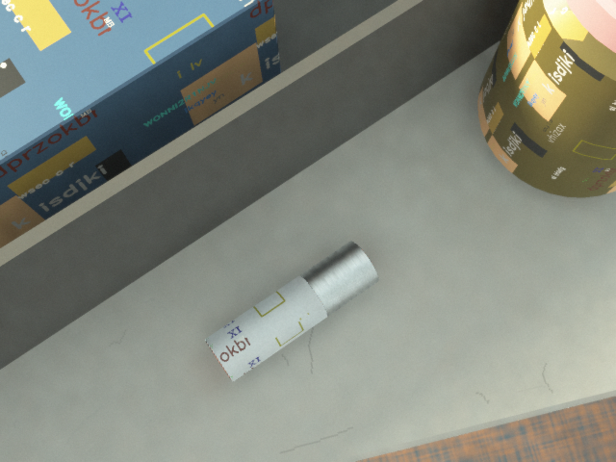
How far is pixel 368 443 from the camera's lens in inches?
10.56

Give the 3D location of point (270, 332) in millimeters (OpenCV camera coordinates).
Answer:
(-13, 36, 263)

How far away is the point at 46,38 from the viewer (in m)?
0.240

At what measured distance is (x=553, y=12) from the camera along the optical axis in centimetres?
22.1

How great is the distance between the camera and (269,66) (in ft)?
0.931

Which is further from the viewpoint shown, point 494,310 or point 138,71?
point 494,310

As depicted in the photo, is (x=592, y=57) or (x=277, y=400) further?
(x=277, y=400)

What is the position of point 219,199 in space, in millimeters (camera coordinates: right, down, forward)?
(-32, -11, 271)

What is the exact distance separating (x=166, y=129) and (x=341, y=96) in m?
0.065

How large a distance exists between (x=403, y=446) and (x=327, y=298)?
0.060 meters

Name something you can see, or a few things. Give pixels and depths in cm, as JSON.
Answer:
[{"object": "battery", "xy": [293, 310], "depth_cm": 26.4}]

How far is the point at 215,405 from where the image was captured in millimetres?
272

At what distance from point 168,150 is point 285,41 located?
11.4cm

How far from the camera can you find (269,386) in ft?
0.899

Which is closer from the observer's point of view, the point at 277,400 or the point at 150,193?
the point at 150,193

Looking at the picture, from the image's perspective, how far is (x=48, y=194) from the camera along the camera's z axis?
26.1 cm

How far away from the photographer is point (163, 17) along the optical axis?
9.49 inches

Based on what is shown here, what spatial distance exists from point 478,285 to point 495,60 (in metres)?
0.085
